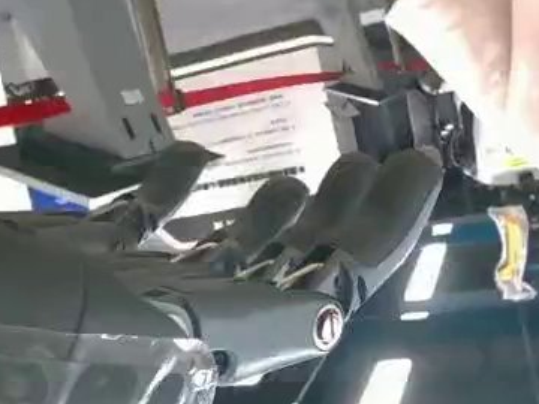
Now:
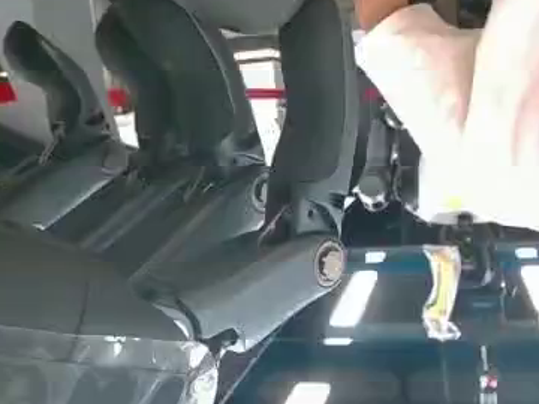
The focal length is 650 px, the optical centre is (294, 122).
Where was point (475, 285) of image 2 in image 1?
out of view
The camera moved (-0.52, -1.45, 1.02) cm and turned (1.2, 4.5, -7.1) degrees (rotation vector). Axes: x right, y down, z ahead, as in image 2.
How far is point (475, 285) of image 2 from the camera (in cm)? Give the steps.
Match in image 1: out of view, so can't triangulate
Estimated depth ≈ 218.1 cm
